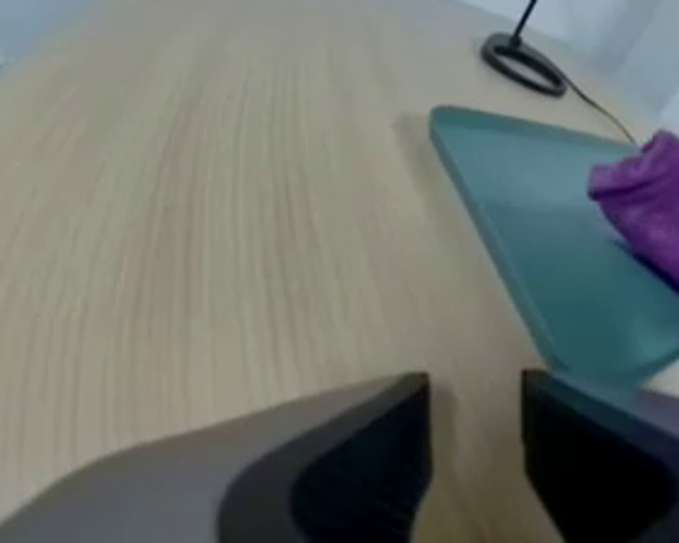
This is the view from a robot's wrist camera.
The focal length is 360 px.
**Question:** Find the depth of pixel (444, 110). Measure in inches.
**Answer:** That's 10.5 in.

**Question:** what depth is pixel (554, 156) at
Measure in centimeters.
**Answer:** I'd say 28.3 cm.

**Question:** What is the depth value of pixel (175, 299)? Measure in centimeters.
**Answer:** Roughly 14.1 cm from the viewpoint.

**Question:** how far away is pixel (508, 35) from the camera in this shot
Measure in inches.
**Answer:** The depth is 18.8 in.

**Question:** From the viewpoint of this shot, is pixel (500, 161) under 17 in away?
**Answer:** yes

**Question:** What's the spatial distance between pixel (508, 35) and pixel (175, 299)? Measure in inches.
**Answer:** Roughly 24.4 in.

